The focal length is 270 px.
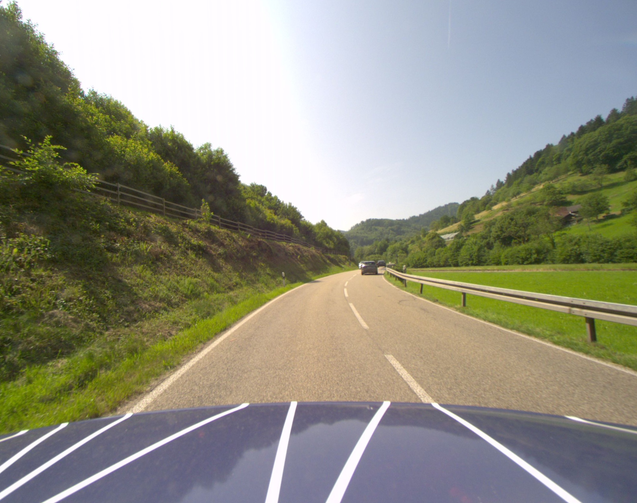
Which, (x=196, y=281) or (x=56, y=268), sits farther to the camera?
(x=196, y=281)

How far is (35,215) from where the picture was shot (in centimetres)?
649

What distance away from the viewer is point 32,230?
250 inches

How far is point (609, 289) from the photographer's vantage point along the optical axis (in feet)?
96.7

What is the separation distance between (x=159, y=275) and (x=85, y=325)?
12.8 feet

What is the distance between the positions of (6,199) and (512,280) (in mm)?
52215

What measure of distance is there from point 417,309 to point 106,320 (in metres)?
9.16

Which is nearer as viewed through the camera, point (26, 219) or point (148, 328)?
point (148, 328)

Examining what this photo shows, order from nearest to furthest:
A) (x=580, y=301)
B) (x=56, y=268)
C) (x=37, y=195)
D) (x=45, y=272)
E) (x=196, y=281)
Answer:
1. (x=45, y=272)
2. (x=56, y=268)
3. (x=37, y=195)
4. (x=196, y=281)
5. (x=580, y=301)

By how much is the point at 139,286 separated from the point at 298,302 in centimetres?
652

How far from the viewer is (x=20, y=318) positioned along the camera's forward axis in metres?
3.91

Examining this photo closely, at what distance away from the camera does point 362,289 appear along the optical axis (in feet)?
56.1

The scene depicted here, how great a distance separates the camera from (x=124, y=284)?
6.65 m

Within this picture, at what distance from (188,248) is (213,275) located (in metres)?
1.93

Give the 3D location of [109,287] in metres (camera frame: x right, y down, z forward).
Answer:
(-5.04, 0.88, 6.11)

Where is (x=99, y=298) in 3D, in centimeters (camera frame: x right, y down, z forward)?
(-479, 102, 549)

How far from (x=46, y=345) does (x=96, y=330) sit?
3.06ft

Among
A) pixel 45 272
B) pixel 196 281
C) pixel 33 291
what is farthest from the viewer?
pixel 196 281

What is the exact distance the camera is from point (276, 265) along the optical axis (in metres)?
21.7

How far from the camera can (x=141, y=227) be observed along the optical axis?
10633 mm

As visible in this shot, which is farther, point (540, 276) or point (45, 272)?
point (540, 276)

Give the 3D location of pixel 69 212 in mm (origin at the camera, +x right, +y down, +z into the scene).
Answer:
(-7511, -1182, 7628)

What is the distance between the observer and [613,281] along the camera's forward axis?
35221mm
